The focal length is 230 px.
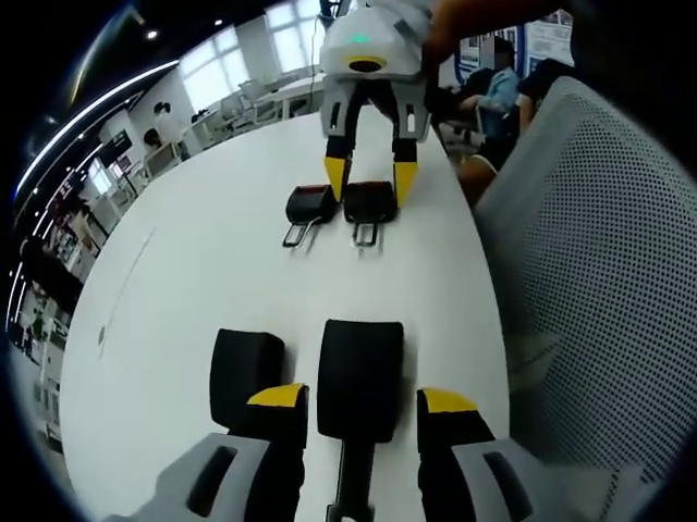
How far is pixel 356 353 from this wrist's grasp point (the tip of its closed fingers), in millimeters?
22

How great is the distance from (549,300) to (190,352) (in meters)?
0.34

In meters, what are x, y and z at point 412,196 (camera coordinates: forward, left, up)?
(0.251, -0.061, 0.093)

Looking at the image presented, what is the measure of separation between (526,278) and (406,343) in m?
0.13

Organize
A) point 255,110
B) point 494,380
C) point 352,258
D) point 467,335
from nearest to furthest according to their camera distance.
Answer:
1. point 494,380
2. point 467,335
3. point 352,258
4. point 255,110

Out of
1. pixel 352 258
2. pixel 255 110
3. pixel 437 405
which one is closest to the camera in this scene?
pixel 437 405

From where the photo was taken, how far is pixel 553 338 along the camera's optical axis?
136 mm

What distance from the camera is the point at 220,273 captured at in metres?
0.23

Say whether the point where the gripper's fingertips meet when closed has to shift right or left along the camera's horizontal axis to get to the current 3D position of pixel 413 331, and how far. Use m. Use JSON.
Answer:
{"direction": "right", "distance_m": 0.037}

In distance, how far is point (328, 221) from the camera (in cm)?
24.5

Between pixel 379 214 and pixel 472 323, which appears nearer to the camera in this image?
pixel 472 323

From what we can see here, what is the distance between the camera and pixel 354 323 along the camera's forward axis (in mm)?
143

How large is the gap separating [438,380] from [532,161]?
0.702 feet

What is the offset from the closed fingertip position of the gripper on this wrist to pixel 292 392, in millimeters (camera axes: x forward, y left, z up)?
(-19, 35, 5)

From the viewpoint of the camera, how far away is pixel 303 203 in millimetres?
240

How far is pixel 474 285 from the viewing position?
7.07 inches

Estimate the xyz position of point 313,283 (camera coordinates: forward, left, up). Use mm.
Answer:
(203, 41, -5)

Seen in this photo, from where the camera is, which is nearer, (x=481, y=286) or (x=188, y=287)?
(x=481, y=286)

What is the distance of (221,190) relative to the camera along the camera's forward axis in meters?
0.34

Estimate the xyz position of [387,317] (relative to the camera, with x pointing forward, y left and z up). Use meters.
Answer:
(0.177, -0.022, -0.031)

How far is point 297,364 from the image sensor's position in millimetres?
164

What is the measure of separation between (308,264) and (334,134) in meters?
0.13

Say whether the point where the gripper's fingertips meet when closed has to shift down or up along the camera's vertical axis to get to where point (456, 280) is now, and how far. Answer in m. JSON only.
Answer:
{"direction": "up", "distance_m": 0.056}

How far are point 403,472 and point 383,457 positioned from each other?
0.02 metres

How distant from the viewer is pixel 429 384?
0.472ft

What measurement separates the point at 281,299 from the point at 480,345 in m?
0.17

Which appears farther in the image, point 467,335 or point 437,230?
point 437,230
